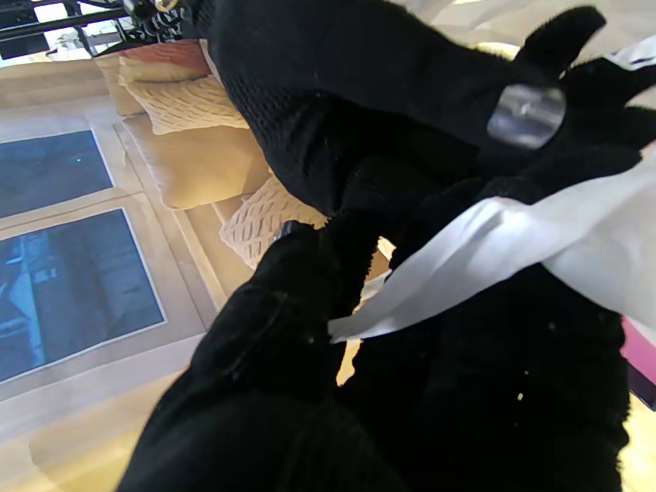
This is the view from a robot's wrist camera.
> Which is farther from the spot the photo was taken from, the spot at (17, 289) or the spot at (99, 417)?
The spot at (17, 289).
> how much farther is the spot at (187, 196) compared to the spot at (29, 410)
0.256 meters.
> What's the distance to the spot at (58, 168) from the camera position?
0.726 meters.
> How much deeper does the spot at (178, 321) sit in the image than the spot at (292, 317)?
0.420 meters.
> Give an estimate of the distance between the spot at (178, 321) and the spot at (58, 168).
0.424 meters.
